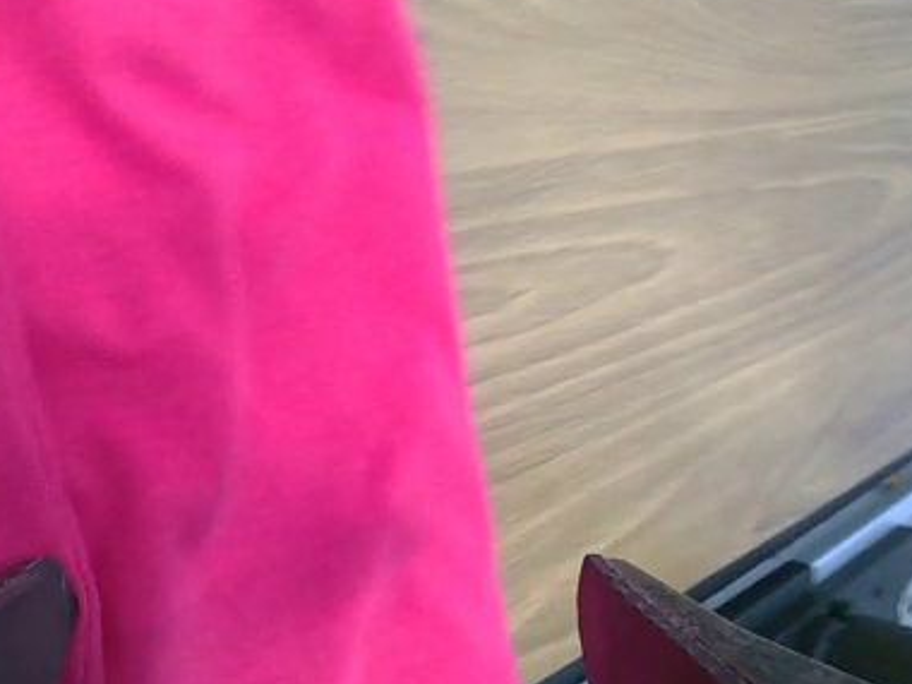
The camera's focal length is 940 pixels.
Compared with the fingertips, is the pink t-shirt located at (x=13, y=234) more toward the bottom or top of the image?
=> top
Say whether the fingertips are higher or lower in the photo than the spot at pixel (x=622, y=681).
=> higher
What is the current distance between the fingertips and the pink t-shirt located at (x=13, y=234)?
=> 75 millimeters
